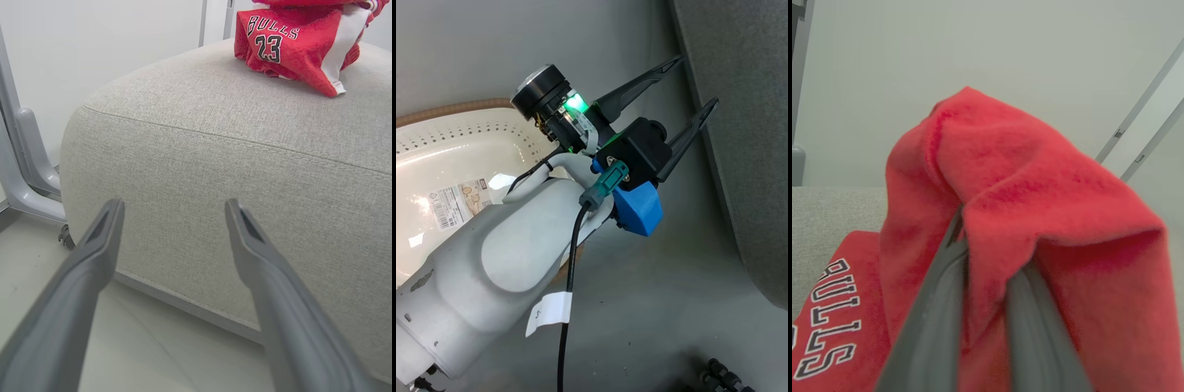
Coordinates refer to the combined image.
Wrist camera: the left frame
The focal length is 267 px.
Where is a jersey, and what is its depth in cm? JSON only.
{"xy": [287, 48], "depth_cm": 26.6}
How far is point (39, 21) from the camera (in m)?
0.513
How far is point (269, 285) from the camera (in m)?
0.067
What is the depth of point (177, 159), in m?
0.255
